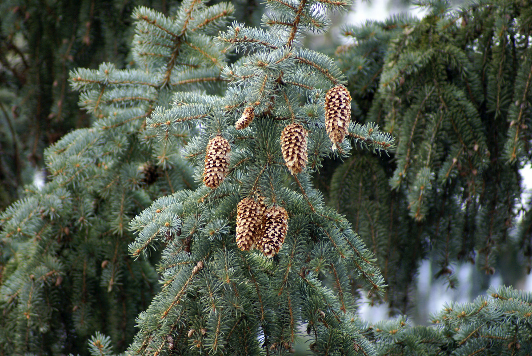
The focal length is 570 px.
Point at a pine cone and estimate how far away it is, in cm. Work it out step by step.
Location: (337, 114)
Opposite edges: (335, 149), (339, 85)
Apparent size = sqrt((339 - 335)**2 + (149 - 85)**2) = 64 px
Actual size ~ 8.3 cm
Depth = focal length * actual size / apparent size = 570 * 8.3 / 64 = 73.9 cm
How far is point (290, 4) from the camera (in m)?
0.800
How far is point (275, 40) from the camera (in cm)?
81.1
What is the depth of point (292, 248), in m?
0.787
